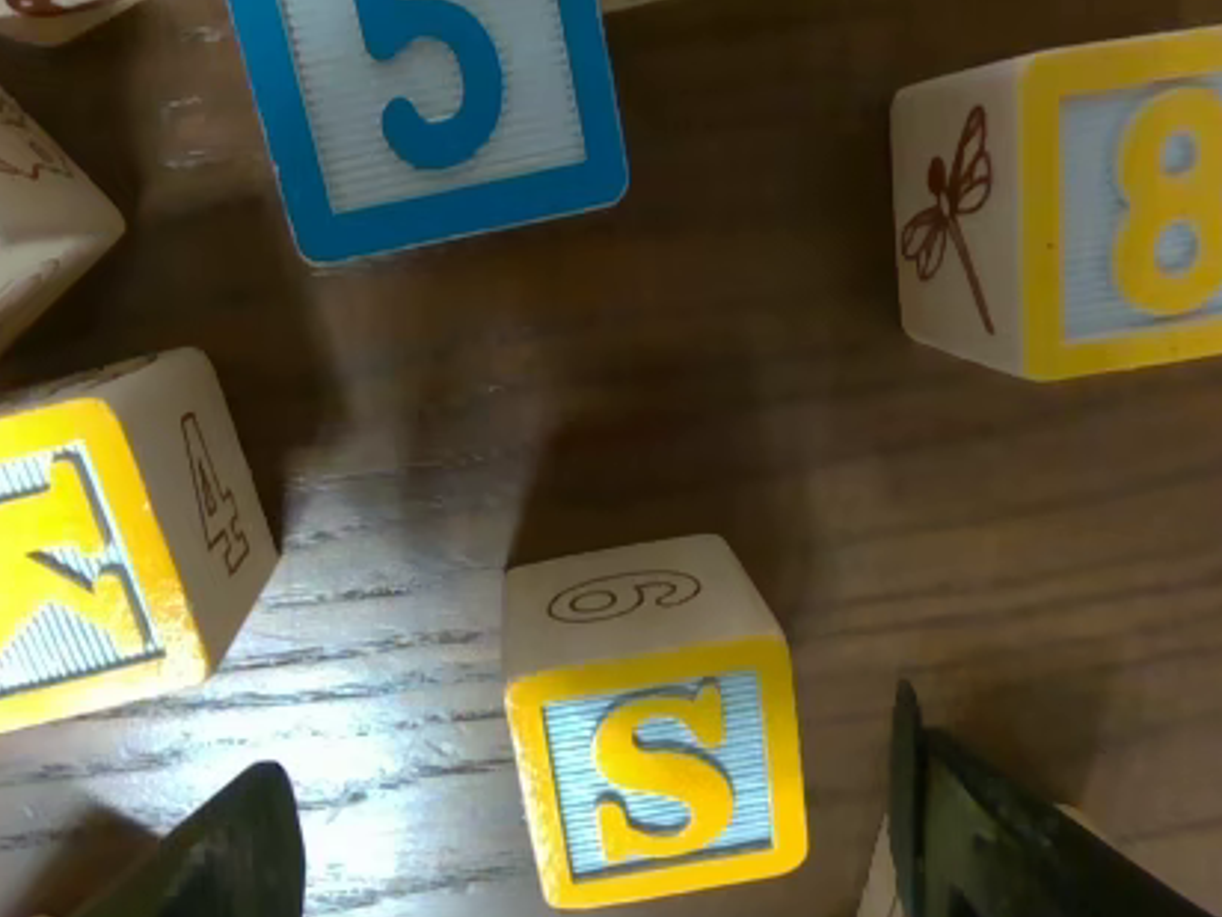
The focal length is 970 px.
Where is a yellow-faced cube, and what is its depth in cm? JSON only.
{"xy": [648, 648], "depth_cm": 10.0}
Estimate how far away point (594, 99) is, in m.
0.085
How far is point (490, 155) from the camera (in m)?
0.085
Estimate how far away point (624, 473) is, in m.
0.126
